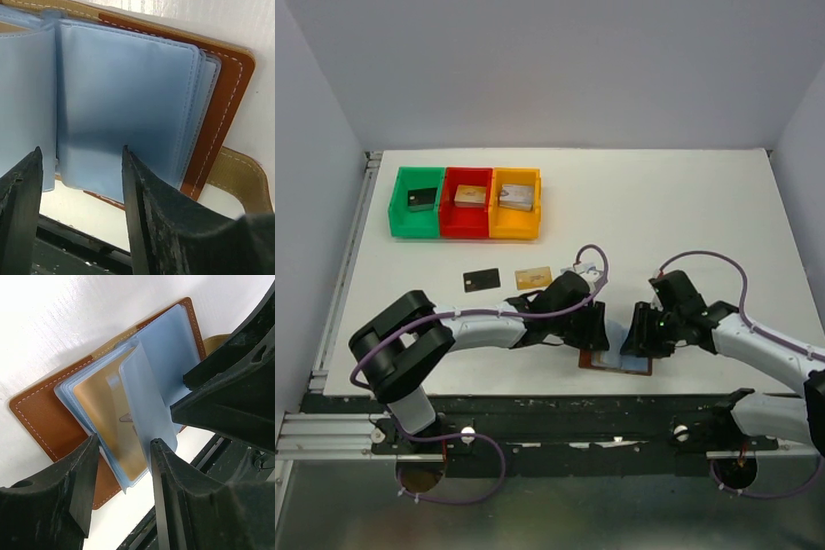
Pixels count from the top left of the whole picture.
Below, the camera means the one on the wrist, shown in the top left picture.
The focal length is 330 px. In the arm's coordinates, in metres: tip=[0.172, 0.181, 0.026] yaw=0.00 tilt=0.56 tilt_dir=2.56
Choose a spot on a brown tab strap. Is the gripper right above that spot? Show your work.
Brown tab strap: pixel (243, 177)
Going straight down, the gripper lands at: (91, 148)
Error right in the image ≈ 0.067 m
Error up in the image ≈ 0.003 m
Image right, in the arm's axes = (cos(yaw), sin(yaw)) = (cos(0.00), sin(0.00)) = (1.000, 0.000)
Image up, in the arm's axes = (-sin(yaw), cos(yaw)) = (0.000, 1.000)
Move = error right × image right + error up × image up = 0.067 × (1.000, 0.000) + 0.003 × (0.000, 1.000) = (0.067, 0.003) m
Goal = tip + move = (0.172, 0.181) + (0.067, 0.003) = (0.239, 0.184) m
Length of the move = √(0.067² + 0.003²) = 0.067 m
Lined up (within 0.02 m)? 0.067 ≥ 0.02, so no
